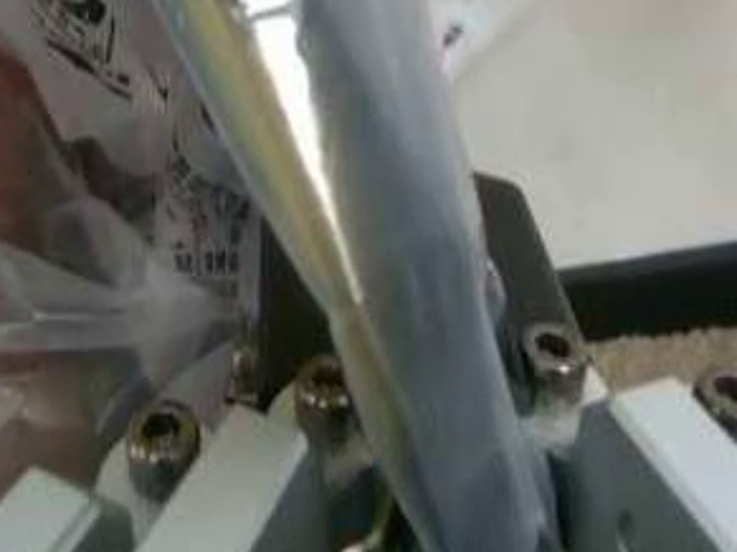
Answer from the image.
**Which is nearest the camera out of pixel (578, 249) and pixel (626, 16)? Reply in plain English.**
Pixel (626, 16).

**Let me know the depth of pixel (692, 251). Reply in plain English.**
Pixel (692, 251) sits about 20.5 inches away.

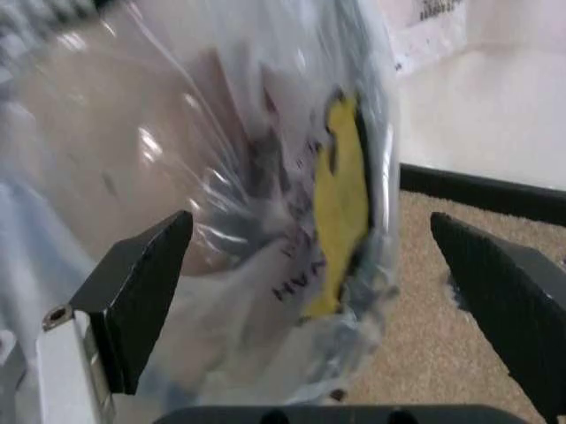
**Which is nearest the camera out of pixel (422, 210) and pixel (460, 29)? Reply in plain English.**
Pixel (460, 29).

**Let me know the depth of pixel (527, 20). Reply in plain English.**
Pixel (527, 20) sits about 12.9 inches away.

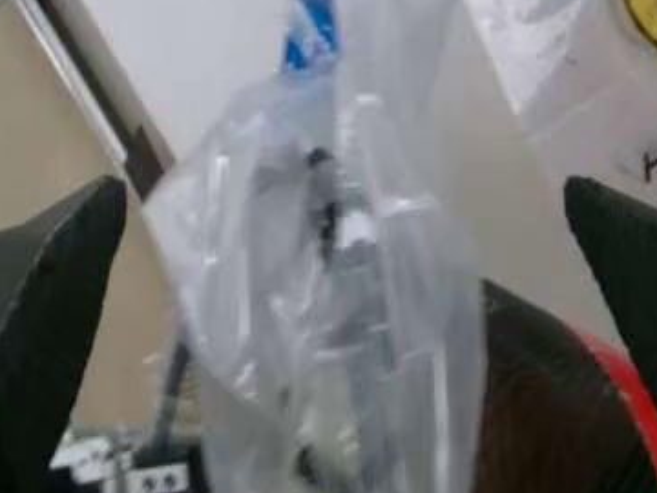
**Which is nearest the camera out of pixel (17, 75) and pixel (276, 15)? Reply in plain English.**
Pixel (276, 15).

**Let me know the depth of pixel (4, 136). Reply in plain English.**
Pixel (4, 136) sits about 75.6 inches away.

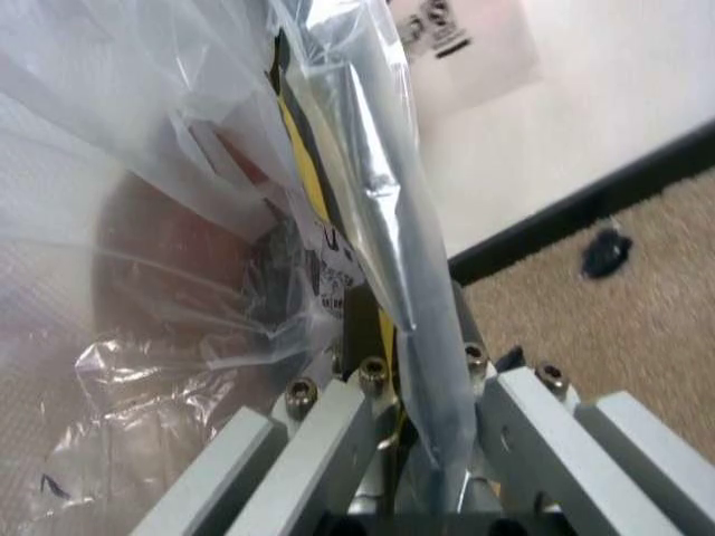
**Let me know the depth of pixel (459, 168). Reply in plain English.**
Pixel (459, 168) sits about 17.5 inches away.

